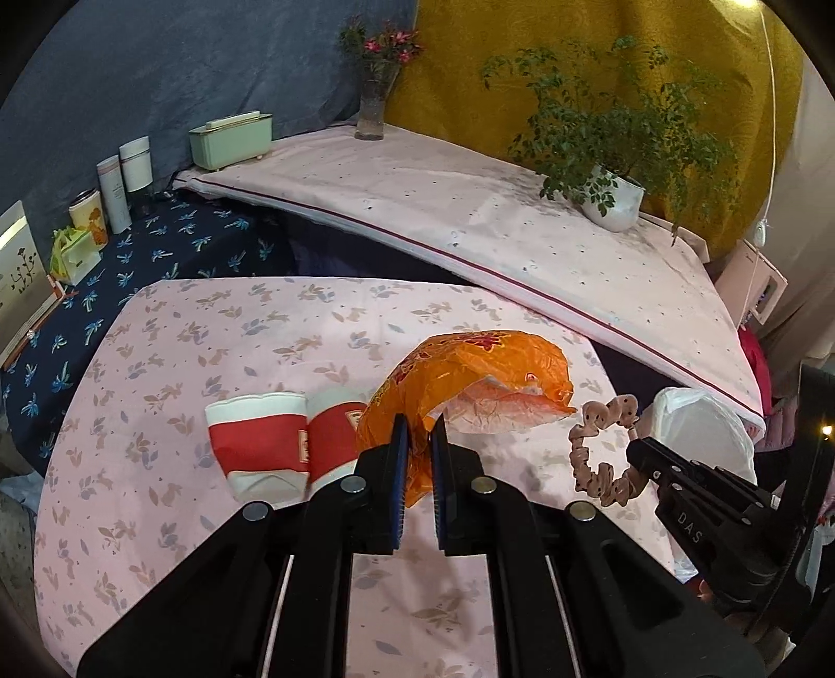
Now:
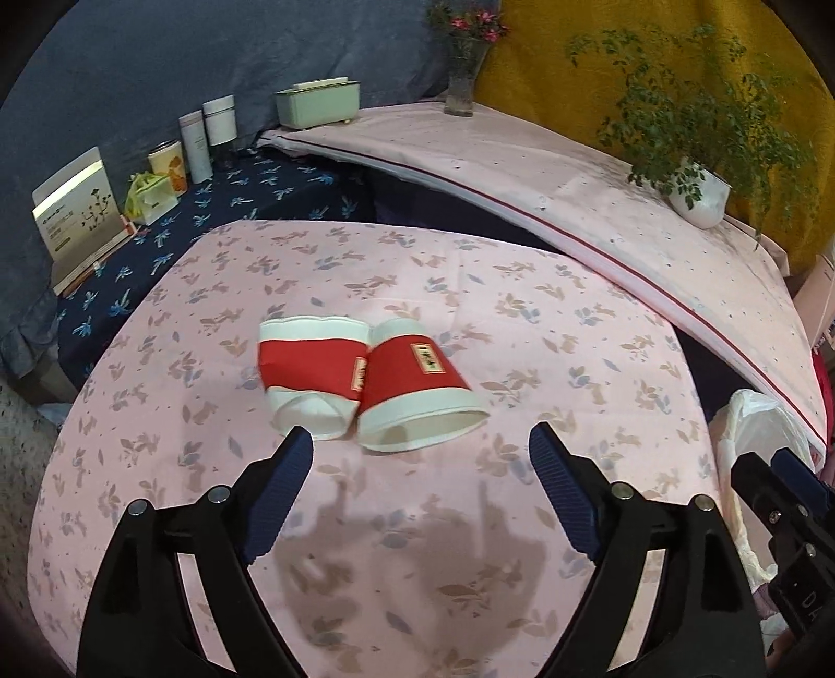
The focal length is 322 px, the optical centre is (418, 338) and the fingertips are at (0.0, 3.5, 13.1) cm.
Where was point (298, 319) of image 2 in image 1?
[239, 399]
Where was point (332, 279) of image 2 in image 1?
[261, 345]
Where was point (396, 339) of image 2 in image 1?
[330, 410]
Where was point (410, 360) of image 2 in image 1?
[347, 428]
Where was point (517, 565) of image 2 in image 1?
[473, 584]
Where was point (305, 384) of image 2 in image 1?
[259, 465]
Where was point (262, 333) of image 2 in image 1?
[208, 415]
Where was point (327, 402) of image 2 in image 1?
[283, 480]
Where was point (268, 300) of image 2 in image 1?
[204, 373]
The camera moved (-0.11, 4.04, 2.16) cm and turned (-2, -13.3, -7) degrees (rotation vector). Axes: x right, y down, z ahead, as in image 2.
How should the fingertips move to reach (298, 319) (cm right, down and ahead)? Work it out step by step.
Same point in image 1: (239, 399)
Lens distortion: too large to triangulate
Depth ~ 22.9 cm
Right of the camera ~ -9.0 cm
Down from the camera ~ -1.4 cm
From the fingertips = (right, down, depth) - fingertips = (-9.0, -1.4, 22.9) - (0.0, 3.5, 13.1) = (-9.0, -4.9, 9.8) cm
Between the fingers? no
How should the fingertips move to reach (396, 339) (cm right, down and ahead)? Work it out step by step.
Same point in image 1: (330, 410)
Lens distortion: small
Corrected for the turn = (330, 410) rotated by (2, 13.3, 7) degrees = (400, 390)
Shift in y = 390 - 339 = 51 px
Pixels from centre = 390 - 338 = 52 px
Depth = (focal length * move down - pixels from centre * move ahead) / shift = (322 * 4.04 - 52 * 2.16) / 51 = (1300.88 - 112.32) / 51 = 1188.56 / 51 = 23.3 cm
Right of the camera = (x - centre x) * depth / focal length = (396 - 418) * 23.3 / 322 = -1.6 cm
Down from the camera = (y - centre y) * depth / focal length = (339 - 338) * 23.3 / 322 = 0.1 cm
From the fingertips = (right, down, depth) - fingertips = (-1.6, 0.1, 23.3) - (0.0, 3.5, 13.1) = (-1.6, -3.4, 10.2) cm
Between the fingers? no
